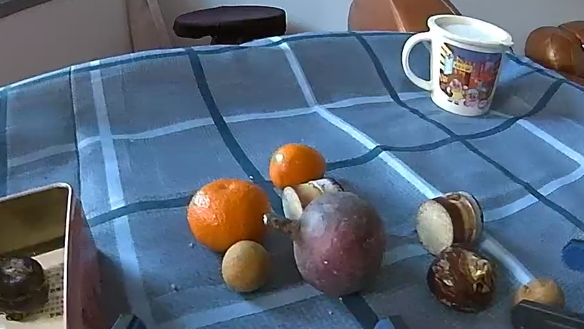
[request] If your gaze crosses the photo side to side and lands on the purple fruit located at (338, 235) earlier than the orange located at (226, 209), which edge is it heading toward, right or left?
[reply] Left
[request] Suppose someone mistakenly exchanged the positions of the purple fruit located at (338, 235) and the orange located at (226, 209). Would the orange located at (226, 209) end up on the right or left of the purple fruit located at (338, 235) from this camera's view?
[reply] Right
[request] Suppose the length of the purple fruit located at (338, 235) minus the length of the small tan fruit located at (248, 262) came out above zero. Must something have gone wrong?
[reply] No
